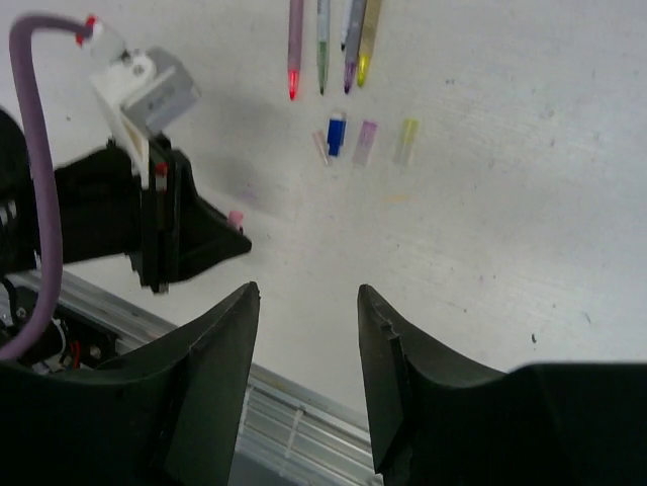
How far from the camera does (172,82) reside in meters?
0.222

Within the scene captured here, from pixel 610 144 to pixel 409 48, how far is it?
0.576ft

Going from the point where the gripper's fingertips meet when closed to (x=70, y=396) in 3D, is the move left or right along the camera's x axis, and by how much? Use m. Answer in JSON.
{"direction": "left", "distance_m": 0.023}

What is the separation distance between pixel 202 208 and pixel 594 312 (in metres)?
0.328

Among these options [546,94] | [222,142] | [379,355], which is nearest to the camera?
[379,355]

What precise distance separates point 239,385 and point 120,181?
191 mm

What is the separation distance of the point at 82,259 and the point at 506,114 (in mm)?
333

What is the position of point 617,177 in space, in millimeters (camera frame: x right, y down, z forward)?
(227, -55, 302)

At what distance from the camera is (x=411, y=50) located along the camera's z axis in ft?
1.098

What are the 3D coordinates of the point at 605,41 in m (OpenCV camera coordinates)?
(0.206, -0.152, 0.287)

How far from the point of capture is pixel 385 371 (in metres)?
0.087

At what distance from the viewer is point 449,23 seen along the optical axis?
32.1 cm

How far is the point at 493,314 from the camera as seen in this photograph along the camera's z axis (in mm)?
358

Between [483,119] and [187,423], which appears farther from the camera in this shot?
[483,119]

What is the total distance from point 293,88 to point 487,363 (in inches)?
12.50

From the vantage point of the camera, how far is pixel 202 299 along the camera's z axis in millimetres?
474

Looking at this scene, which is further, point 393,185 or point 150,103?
point 393,185

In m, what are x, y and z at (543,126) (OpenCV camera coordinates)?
(0.175, -0.098, 0.313)

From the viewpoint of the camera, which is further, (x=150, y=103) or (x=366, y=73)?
(x=366, y=73)

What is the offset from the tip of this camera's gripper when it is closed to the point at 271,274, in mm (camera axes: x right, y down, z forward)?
(-51, 12, 283)

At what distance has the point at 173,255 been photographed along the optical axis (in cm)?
28.1

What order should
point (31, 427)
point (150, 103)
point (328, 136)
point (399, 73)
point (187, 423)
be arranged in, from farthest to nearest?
point (328, 136)
point (399, 73)
point (150, 103)
point (187, 423)
point (31, 427)

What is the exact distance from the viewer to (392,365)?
3.13 inches

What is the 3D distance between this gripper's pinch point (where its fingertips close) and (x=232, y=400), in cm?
5.1

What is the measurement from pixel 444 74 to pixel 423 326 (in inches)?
8.97

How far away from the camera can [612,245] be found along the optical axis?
1.028 ft

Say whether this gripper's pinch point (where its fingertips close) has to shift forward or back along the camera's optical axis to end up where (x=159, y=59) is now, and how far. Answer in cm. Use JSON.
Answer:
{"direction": "forward", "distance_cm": 6.9}
